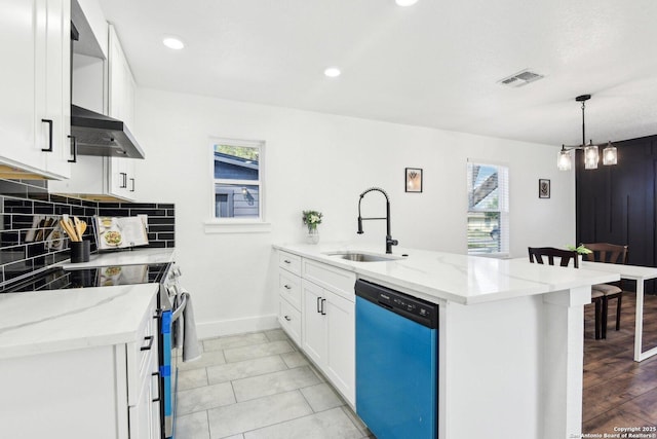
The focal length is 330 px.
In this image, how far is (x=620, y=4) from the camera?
1.91 meters

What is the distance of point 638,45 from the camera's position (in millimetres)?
2342

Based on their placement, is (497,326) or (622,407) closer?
(497,326)

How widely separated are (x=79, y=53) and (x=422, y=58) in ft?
7.53

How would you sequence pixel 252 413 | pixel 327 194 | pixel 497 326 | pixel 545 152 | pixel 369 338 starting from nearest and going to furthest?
pixel 497 326 < pixel 369 338 < pixel 252 413 < pixel 327 194 < pixel 545 152

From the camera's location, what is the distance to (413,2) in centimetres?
190

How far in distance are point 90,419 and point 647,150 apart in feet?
23.0

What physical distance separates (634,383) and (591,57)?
7.94 ft

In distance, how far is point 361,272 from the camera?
178 cm

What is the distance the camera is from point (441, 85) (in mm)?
3107

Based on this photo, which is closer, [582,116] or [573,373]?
[573,373]

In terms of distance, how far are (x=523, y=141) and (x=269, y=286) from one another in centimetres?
450

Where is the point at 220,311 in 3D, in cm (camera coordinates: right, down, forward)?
(-111, 94, 339)

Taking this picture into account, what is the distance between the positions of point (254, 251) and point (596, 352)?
3.31 metres

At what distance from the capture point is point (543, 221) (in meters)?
5.46

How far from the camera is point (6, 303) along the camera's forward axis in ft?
3.56

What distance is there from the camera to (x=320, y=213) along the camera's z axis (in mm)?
3793

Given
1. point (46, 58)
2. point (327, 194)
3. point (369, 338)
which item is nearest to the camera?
point (46, 58)

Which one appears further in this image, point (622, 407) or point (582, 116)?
point (582, 116)

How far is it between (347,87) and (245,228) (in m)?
1.74

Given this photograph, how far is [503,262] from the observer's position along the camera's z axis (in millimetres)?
1915

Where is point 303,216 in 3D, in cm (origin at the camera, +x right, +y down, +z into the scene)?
(-28, -3, 374)

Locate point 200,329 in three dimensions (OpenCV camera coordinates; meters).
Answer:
(-1.27, 1.09, 3.29)
